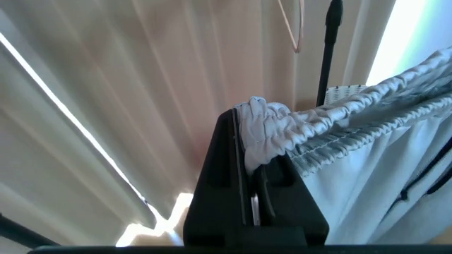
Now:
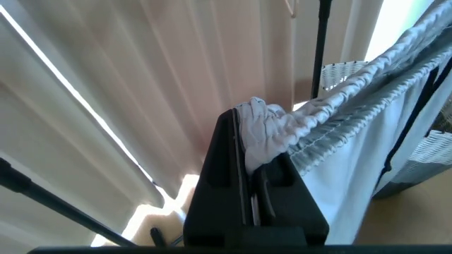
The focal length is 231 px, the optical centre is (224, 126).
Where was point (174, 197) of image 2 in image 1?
[166, 218]
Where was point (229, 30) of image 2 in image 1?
[231, 51]
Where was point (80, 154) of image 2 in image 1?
[70, 172]
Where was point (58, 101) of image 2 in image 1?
[48, 119]
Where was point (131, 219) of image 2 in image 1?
[120, 239]
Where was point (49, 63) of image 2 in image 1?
[40, 81]
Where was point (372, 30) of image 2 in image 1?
[374, 54]
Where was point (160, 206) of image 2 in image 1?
[152, 226]
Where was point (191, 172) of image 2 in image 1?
[186, 191]
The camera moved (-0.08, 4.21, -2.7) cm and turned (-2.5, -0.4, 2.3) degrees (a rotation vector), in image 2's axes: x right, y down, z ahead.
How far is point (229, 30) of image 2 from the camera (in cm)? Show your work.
Match in image 1: (231, 51)
Lens distortion: small
With the camera's turn undone = (231, 51) rotated by (2.5, 0.4, -2.3) degrees = (229, 39)
Parallax in y = 39 - 30 = 9 px, too small to triangulate
Estimated depth ≈ 79.0 cm
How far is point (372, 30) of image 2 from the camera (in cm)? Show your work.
Match in image 1: (374, 54)
Lens distortion: small
With the camera's turn undone = (374, 54) rotated by (2.5, 0.4, -2.3) degrees = (375, 36)
Parallax in y = 36 - 30 = 6 px, too small to triangulate
Estimated depth ≈ 124.9 cm
